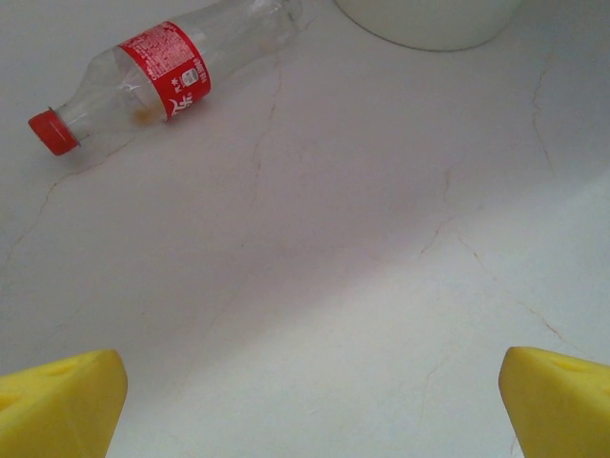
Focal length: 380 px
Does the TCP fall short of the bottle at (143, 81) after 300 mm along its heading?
Nope

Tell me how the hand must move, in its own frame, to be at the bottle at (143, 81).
It's 0.122 m to the left, 0.051 m up and 0.222 m forward in the gripper's frame.

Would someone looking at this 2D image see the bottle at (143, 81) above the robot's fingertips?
Yep.

